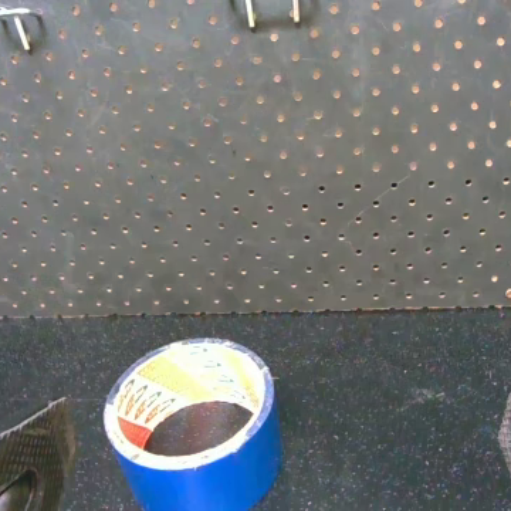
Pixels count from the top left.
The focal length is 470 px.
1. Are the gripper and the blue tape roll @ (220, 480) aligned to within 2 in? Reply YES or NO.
NO
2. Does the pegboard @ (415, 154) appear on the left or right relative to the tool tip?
Right.
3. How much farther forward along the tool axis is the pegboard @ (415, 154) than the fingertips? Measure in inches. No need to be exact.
I'd say 9 in.
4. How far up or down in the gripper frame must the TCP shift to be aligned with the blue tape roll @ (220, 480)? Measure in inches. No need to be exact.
Move 5 in down.
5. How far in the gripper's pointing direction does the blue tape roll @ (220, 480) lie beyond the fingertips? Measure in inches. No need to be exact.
3 in or so.
